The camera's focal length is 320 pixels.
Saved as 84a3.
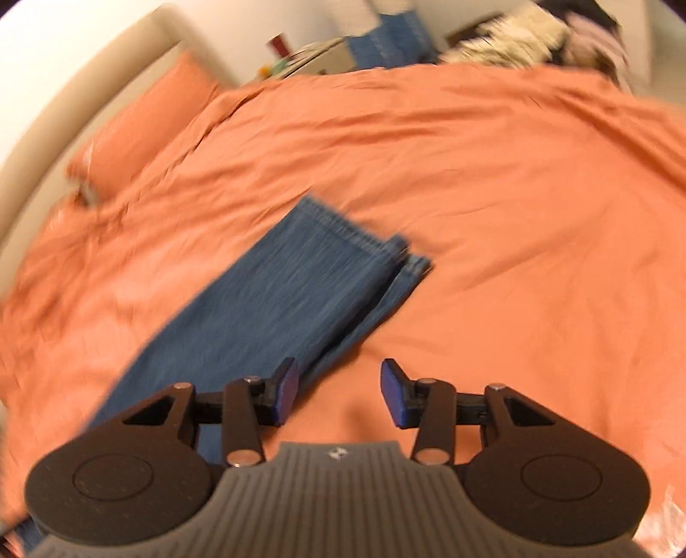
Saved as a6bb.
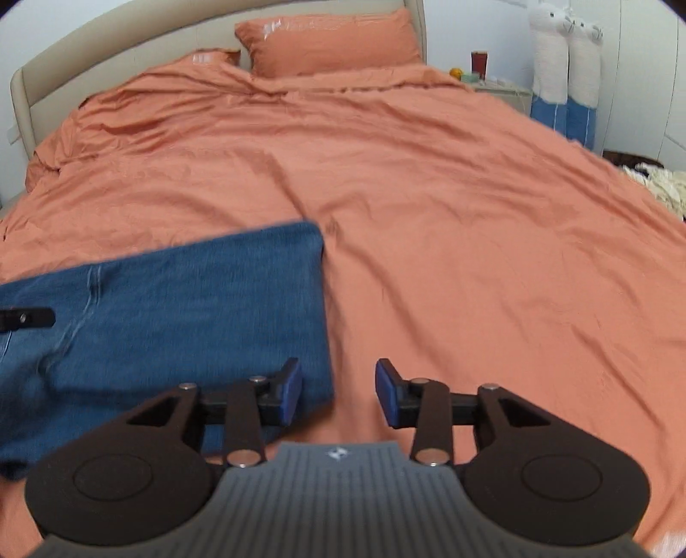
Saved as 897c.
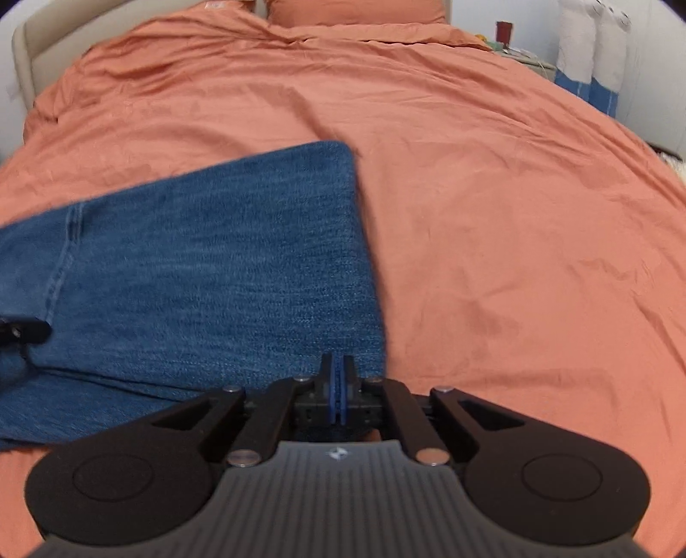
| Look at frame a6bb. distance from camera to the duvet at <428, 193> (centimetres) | 32.7 |
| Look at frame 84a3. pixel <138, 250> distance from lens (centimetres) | 49.4 |
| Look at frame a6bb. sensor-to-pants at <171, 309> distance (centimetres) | 20.8 |
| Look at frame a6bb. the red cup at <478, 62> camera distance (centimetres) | 113.2 |
